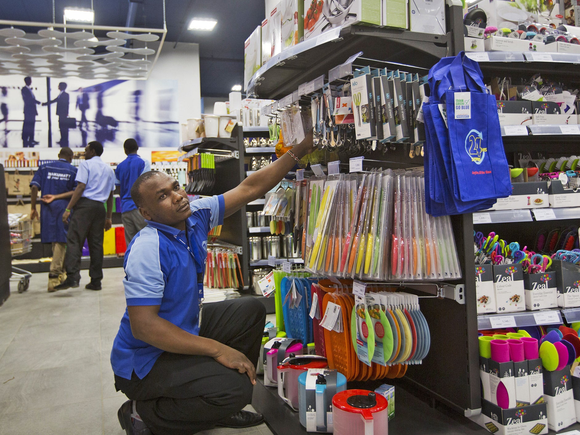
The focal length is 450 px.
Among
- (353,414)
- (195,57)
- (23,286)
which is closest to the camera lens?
(353,414)

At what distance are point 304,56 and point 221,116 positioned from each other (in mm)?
2910

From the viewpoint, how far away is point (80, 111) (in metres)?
9.48

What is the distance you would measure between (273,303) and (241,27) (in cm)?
828

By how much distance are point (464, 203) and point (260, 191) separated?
1.08m

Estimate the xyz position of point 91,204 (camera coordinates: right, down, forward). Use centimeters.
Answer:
(-260, -18, 591)

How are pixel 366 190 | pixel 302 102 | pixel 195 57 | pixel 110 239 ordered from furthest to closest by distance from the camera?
pixel 195 57 → pixel 110 239 → pixel 302 102 → pixel 366 190

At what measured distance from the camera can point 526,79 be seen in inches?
107

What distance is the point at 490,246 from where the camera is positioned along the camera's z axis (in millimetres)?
2296

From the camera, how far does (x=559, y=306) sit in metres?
2.23

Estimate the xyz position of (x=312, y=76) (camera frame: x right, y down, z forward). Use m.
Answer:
(0.12, -0.76, 2.43)

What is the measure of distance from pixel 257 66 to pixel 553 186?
5.77ft

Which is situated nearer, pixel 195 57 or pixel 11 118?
pixel 11 118

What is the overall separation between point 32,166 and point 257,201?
6276 millimetres

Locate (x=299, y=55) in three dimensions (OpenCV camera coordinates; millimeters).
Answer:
(46, -740, 2056)

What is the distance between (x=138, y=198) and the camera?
199cm

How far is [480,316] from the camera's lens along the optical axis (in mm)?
2054

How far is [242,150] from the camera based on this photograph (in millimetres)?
4562

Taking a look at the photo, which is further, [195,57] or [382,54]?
[195,57]

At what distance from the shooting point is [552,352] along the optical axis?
1.77 metres

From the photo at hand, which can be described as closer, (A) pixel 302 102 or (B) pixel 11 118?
(A) pixel 302 102

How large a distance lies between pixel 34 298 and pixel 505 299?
556 cm

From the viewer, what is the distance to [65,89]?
9.49 m
